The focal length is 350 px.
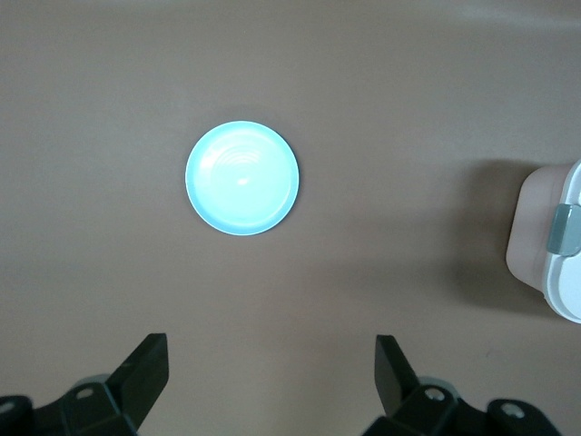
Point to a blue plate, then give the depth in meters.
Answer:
[242,178], 0.585 meters

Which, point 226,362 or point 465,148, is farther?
point 226,362

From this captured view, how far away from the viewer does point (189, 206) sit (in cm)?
59.8

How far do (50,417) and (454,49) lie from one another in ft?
2.161

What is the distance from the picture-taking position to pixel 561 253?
1.453 feet

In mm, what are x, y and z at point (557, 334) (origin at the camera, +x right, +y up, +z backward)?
(465, -199, -614)

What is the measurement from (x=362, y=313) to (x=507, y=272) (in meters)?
0.259

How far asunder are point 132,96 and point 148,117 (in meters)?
0.042

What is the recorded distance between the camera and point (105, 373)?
2.079 ft

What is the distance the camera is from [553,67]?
563mm

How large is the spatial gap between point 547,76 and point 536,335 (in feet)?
1.439

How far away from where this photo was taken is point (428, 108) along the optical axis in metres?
0.574

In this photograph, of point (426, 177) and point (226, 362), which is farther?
point (226, 362)

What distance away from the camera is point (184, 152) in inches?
23.13

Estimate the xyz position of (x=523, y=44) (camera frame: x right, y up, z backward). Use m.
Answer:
(0.369, 0.285, -0.560)

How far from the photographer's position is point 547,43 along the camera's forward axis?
559mm

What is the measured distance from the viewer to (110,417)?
0.093 meters
